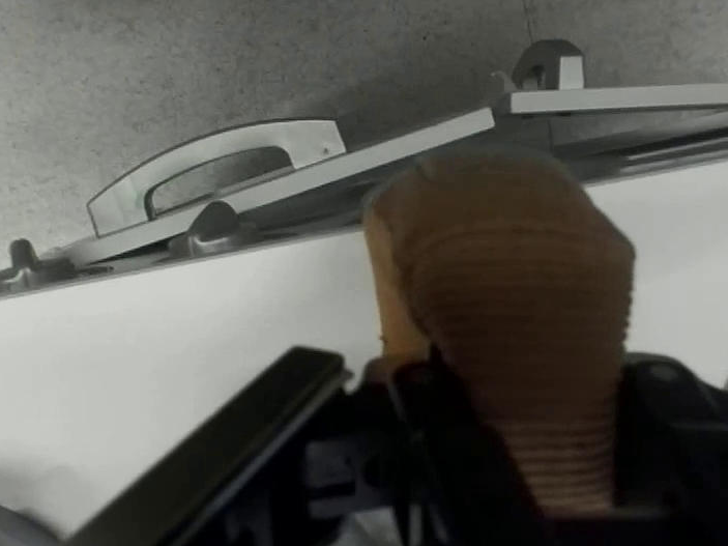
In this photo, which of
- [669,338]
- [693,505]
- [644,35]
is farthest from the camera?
[644,35]

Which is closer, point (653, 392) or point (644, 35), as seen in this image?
point (653, 392)

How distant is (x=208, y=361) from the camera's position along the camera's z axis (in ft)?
0.79

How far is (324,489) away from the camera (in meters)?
0.11

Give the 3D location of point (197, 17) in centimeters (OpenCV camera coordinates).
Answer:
(-14.4, -22.1, 65.5)

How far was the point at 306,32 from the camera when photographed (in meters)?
0.66

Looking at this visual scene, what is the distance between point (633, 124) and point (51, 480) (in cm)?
26.2

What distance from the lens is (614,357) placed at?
0.13 m

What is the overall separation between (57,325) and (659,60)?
0.58 meters

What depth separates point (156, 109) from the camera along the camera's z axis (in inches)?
26.47

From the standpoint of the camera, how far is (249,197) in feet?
0.98

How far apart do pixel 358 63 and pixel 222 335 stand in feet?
1.53

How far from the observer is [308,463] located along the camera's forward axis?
0.11 meters

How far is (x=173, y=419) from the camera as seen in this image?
0.25m

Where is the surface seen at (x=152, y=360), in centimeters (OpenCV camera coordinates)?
(-6.7, 2.8, 24.3)

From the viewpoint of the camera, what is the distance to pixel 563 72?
33.7 centimetres

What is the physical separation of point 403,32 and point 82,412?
1.621 feet

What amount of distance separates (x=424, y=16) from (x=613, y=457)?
585 mm

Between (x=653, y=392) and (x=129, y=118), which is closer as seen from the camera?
(x=653, y=392)

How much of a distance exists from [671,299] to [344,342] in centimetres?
10.1

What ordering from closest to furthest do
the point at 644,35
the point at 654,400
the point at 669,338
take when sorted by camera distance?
the point at 654,400
the point at 669,338
the point at 644,35

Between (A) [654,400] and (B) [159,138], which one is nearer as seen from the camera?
(A) [654,400]

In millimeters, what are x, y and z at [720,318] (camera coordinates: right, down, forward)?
(108, 14, 229)
